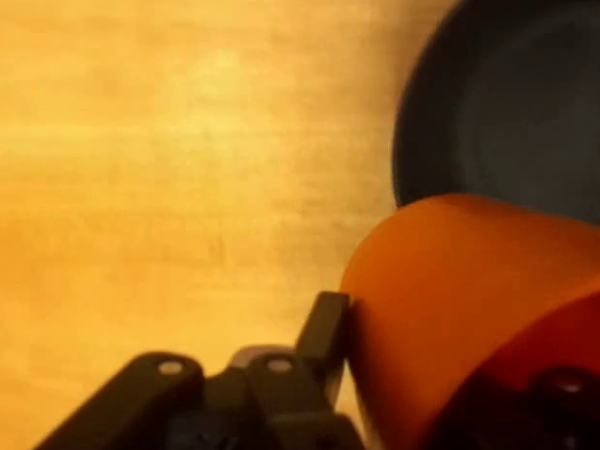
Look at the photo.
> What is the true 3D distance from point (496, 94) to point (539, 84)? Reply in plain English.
The estimated distance from point (539, 84) to point (496, 94) is 1.9 cm.
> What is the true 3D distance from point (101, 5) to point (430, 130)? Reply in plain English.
The estimated distance from point (430, 130) to point (101, 5) is 18.0 cm.
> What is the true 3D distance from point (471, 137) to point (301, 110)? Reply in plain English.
The estimated distance from point (301, 110) to point (471, 137) is 8.5 cm.
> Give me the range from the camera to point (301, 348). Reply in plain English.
The camera sees point (301, 348) at a depth of 13.8 cm.
